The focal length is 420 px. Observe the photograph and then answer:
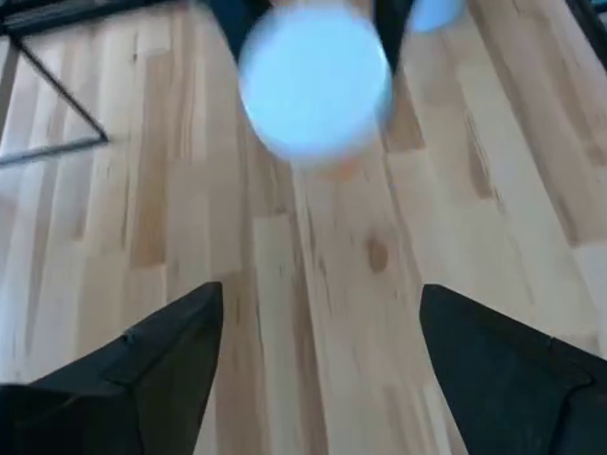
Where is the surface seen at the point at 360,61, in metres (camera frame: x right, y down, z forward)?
(0.017, -0.052, 0.130)

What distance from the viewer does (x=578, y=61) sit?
42.2cm

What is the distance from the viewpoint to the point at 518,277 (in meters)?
0.35

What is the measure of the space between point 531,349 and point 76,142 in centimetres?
52.5

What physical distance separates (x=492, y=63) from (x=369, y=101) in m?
0.38

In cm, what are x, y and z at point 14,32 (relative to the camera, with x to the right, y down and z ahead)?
(-40.2, -27.1, 56.7)

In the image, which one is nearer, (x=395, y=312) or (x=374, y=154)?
(x=395, y=312)

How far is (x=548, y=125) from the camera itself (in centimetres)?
39.9

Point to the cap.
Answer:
(313, 67)

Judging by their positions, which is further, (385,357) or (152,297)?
(152,297)

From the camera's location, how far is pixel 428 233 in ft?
1.23

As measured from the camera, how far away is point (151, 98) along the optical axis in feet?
1.61

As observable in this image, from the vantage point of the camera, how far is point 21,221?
44.7 cm

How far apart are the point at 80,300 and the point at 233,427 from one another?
19.5 cm

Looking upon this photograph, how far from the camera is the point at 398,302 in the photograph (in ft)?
1.16

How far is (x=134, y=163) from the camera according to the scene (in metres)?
0.46

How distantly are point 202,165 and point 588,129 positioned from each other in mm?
374

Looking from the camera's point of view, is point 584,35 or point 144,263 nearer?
point 144,263
